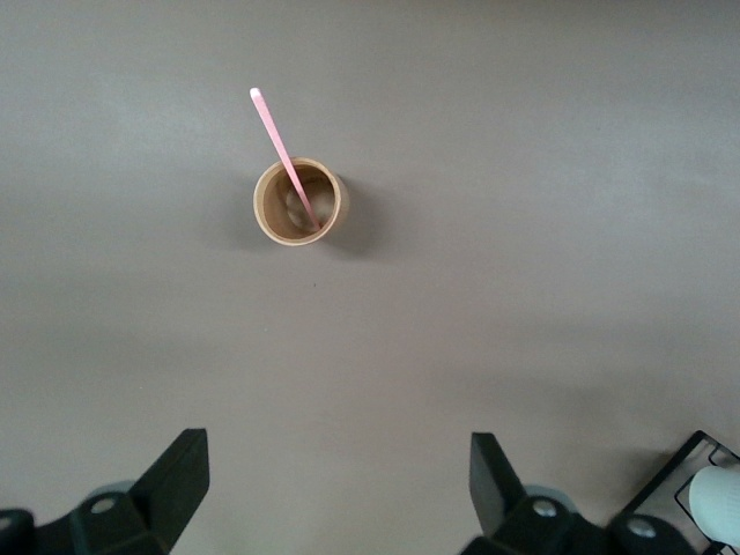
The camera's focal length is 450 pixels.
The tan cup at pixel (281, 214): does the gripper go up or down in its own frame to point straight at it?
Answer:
up
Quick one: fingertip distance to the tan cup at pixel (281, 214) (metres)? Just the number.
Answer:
0.367
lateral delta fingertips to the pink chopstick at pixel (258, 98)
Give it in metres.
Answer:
left 0.074
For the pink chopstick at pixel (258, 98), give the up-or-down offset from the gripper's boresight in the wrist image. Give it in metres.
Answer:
up 0.175
